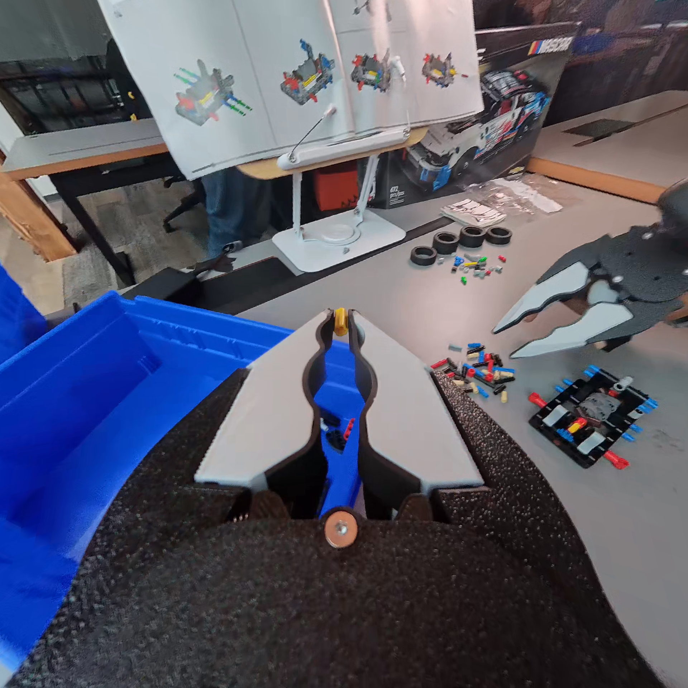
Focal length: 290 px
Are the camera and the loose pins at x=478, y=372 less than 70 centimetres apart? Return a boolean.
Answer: True
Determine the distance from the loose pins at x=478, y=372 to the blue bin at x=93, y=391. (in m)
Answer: Approx. 0.409 metres.
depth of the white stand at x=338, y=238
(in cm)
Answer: Approx. 53.8 centimetres.
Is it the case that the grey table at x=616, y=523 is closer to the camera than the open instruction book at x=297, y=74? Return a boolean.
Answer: True
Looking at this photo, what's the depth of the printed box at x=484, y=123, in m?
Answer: Approx. 0.586 metres.
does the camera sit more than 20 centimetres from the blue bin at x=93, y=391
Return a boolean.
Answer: True
